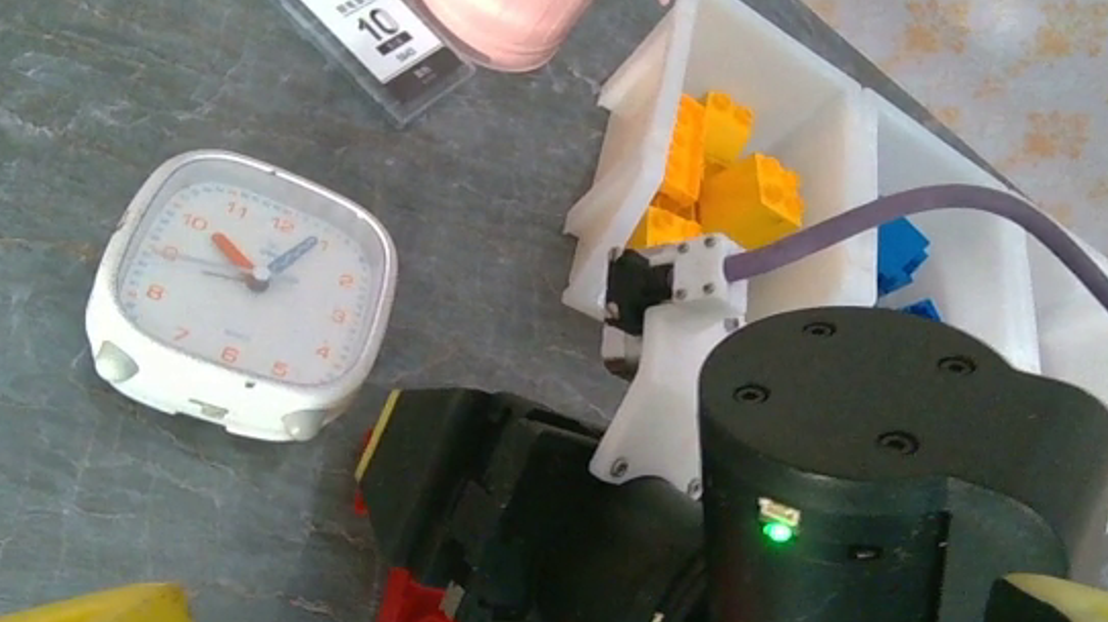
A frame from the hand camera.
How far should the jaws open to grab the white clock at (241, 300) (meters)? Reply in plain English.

The span of the white clock at (241, 300) from edge to edge is 0.089m.

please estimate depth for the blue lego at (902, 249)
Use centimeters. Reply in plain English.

From the viewpoint of this photo, the blue lego at (902, 249) is 43.6cm away.

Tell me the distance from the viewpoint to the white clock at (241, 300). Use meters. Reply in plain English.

The distance between the lens and the white clock at (241, 300) is 0.272m.

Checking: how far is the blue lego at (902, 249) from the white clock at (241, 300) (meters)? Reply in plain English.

Straight-line distance, the blue lego at (902, 249) to the white clock at (241, 300): 0.337m.

